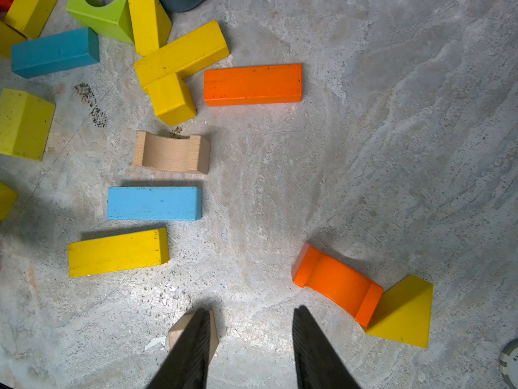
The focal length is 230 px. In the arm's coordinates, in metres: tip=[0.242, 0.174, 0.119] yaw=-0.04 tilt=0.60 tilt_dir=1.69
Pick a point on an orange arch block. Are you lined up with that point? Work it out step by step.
Orange arch block: pixel (319, 272)
Going straight down, the gripper lands at: (258, 264)
Gap right in the image ≈ 0.051 m
Gap up in the image ≈ -0.002 m
Image right, in the arm's axes = (cos(yaw), sin(yaw)) = (cos(-0.04), sin(-0.04)) = (0.999, -0.040)
Image up, in the arm's axes = (-sin(yaw), cos(yaw)) = (0.040, 0.999)
Move = gap right × image right + gap up × image up = 0.051 × (0.999, -0.040) + (-0.002) × (0.040, 0.999) = (0.051, -0.004) m
New position = tip + move = (0.242, 0.174) + (0.051, -0.004) = (0.293, 0.170) m
Distance to move = √(0.051² + (-0.004)²) = 0.051 m
Lined up (within 0.02 m)? 0.051 ≥ 0.02, so no
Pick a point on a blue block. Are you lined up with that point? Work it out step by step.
Blue block: pixel (134, 203)
Going straight down, the gripper lands at: (258, 264)
Gap right in the image ≈ -0.112 m
Gap up in the image ≈ 0.051 m
Image right, in the arm's axes = (cos(yaw), sin(yaw)) = (cos(-0.04), sin(-0.04)) = (0.999, -0.040)
Image up, in the arm's axes = (-sin(yaw), cos(yaw)) = (0.040, 0.999)
Move = gap right × image right + gap up × image up = -0.112 × (0.999, -0.040) + 0.051 × (0.040, 0.999) = (-0.110, 0.055) m
New position = tip + move = (0.242, 0.174) + (-0.110, 0.055) = (0.132, 0.229) m
Distance to move = √((-0.110)² + 0.055²) = 0.123 m
Lined up (within 0.02 m)? 0.123 ≥ 0.02, so no
